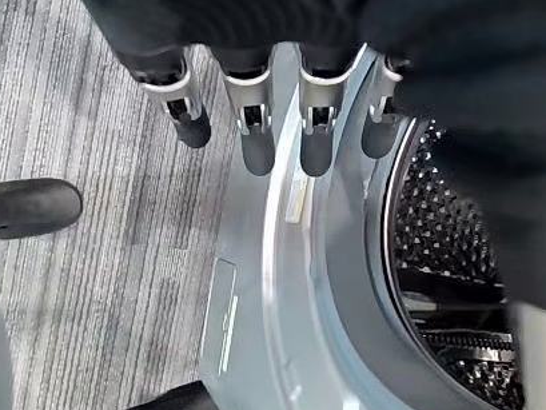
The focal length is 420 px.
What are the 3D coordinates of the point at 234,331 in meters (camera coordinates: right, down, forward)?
(-0.043, 0.141, 0.454)

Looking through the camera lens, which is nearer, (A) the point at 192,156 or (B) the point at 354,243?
(B) the point at 354,243

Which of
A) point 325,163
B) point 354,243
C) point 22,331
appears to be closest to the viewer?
point 325,163

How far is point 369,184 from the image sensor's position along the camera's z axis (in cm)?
34.6

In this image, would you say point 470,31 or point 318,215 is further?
point 318,215

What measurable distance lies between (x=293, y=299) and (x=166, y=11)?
301 millimetres

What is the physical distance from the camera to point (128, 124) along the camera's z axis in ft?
1.773

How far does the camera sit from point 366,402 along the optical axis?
10.38 inches

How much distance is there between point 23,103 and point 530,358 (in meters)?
0.561

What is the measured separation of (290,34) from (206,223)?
0.516m

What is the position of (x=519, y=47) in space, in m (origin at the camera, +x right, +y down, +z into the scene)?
(0.027, -0.017, 0.047)

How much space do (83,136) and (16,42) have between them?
11.8 centimetres

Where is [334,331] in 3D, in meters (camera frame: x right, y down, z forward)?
(0.047, 0.097, 0.309)

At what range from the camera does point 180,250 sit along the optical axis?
22.45 inches

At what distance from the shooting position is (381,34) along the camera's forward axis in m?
0.063

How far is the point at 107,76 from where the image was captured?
53.0 cm

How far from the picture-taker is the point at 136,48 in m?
0.088

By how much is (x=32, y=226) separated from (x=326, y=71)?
18.83 inches

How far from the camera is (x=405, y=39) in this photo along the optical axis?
5.9 centimetres

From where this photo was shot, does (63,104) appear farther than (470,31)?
Yes

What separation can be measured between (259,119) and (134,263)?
440mm

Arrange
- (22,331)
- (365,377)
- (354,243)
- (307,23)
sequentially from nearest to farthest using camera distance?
(307,23) < (365,377) < (354,243) < (22,331)

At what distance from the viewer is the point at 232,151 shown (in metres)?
0.587
